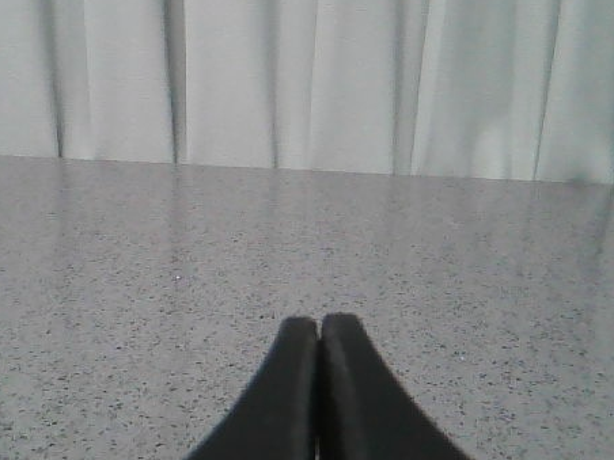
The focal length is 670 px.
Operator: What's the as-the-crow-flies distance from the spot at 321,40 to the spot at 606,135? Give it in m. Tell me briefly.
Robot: 0.348 m or so.
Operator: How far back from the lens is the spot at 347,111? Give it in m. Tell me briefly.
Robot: About 0.767 m from the camera.
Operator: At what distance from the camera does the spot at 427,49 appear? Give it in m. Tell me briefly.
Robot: Estimated at 0.735 m.
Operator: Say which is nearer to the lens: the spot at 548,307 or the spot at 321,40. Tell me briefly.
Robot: The spot at 548,307 sits closer.
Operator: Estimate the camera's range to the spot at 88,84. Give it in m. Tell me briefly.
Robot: Looks like 0.767 m.
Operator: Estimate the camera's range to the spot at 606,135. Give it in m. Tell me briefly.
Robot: 0.771 m, roughly.
